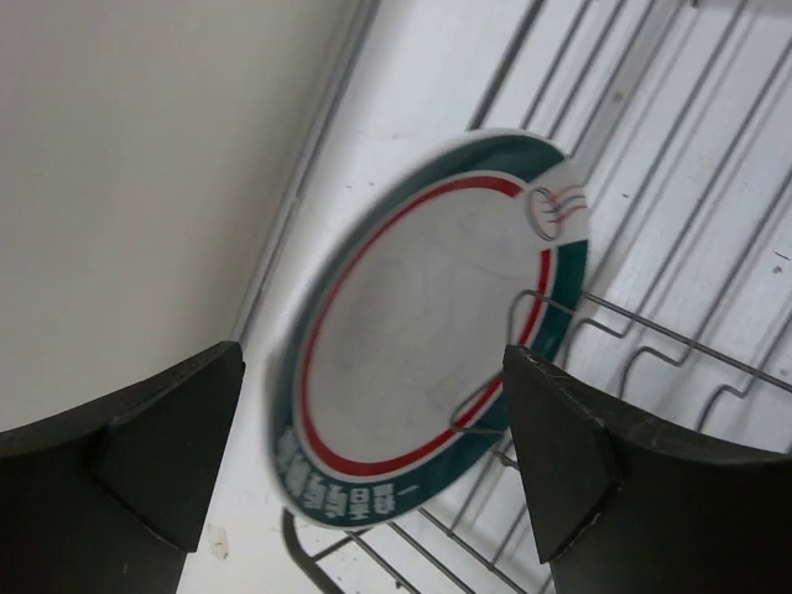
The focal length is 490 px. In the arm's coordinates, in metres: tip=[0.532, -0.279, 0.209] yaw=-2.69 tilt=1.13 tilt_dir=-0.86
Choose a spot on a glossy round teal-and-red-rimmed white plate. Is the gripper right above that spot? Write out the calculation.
Glossy round teal-and-red-rimmed white plate: pixel (397, 334)
Where the gripper would land: (522, 373)
Offset right in the image ≈ -0.020 m
Offset up in the image ≈ 0.013 m
Image right, in the arm's axes = (cos(yaw), sin(yaw)) = (cos(-2.69), sin(-2.69)) = (-0.900, -0.436)
Image up, in the arm's axes = (-sin(yaw), cos(yaw)) = (0.436, -0.900)
Move = offset right * image right + offset up * image up = -0.020 * (-0.900, -0.436) + 0.013 * (0.436, -0.900) = (0.024, -0.003) m
New position = tip + move = (0.532, -0.279) + (0.024, -0.003) = (0.556, -0.282) m
Distance to move = sqrt(0.024^2 + (-0.003)^2) = 0.024 m
Lined up (within 0.02 m)? 0.024 >= 0.02, so no
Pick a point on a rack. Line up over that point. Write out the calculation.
Rack: pixel (663, 95)
Where the gripper would land: (522, 373)
Offset right in the image ≈ 0.095 m
Offset up in the image ≈ 0.167 m
Image right, in the arm's axes = (cos(yaw), sin(yaw)) = (cos(-2.69), sin(-2.69)) = (-0.900, -0.436)
Image up, in the arm's axes = (-sin(yaw), cos(yaw)) = (0.436, -0.900)
Move = offset right * image right + offset up * image up = 0.095 * (-0.900, -0.436) + 0.167 * (0.436, -0.900) = (-0.013, -0.192) m
New position = tip + move = (0.532, -0.279) + (-0.013, -0.192) = (0.519, -0.471) m
Distance to move = sqrt((-0.013)^2 + (-0.192)^2) = 0.192 m
Lined up before the move (within 0.02 m)? 0.192 >= 0.02, so no
